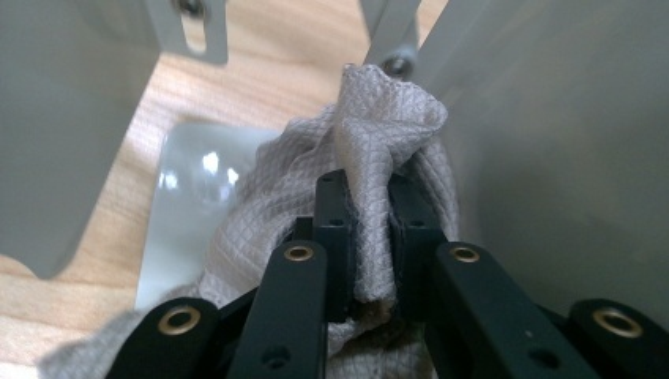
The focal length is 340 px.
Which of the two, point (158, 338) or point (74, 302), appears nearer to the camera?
point (158, 338)

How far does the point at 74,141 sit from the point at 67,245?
0.122 ft

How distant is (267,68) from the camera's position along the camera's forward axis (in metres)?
0.150

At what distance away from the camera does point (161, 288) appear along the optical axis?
10.7 cm

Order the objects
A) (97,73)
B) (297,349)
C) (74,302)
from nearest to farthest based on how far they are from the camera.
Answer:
1. (297,349)
2. (74,302)
3. (97,73)

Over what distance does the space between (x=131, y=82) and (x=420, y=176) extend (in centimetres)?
11.5

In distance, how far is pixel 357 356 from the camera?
8.5 cm

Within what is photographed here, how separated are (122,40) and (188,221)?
0.083 m

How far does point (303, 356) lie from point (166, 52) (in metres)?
0.139

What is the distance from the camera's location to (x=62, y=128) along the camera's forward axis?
0.390 ft

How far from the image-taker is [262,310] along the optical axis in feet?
0.178

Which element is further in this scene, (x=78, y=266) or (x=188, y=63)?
(x=188, y=63)

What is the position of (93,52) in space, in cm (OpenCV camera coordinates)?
(-9.4, -5.3, 13.3)

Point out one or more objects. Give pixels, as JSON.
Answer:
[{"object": "bunched grey woven cloth", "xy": [387, 111]}]

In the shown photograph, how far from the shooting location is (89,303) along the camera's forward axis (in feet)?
0.332

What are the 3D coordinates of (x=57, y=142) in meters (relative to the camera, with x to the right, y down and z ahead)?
(-0.095, -0.016, 0.117)

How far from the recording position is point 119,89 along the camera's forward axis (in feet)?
0.425

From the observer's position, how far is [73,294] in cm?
10.1
